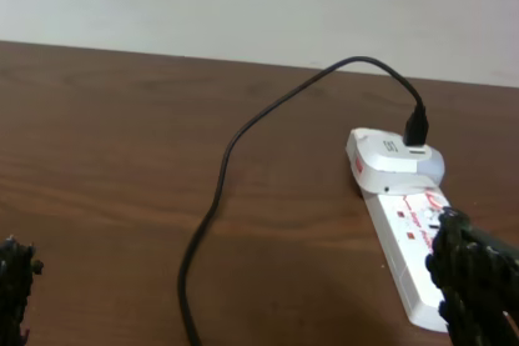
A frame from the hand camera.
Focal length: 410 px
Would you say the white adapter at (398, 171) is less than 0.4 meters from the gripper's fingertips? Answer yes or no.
yes
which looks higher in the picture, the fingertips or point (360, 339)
the fingertips
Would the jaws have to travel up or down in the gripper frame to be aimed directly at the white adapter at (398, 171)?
down
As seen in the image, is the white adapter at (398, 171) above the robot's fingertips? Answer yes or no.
yes
